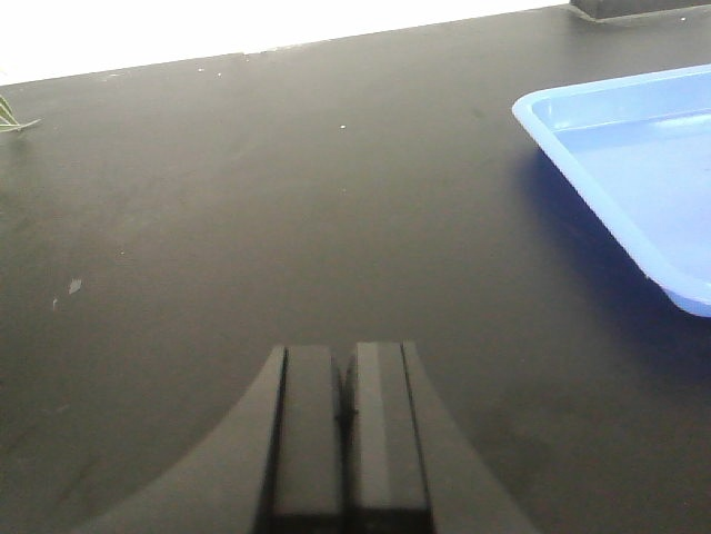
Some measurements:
**Question:** Is the surface at (632,407) farther from the camera than the surface at (32,363)? Reply YES or NO.
**Answer:** NO

**Question:** How far is it from the surface at (647,457) over to the surface at (307,88), in cm?
**Answer:** 50.8 centimeters

**Question:** what depth is the surface at (313,241) at
Give it in cm.
**Answer:** 37.7 centimeters

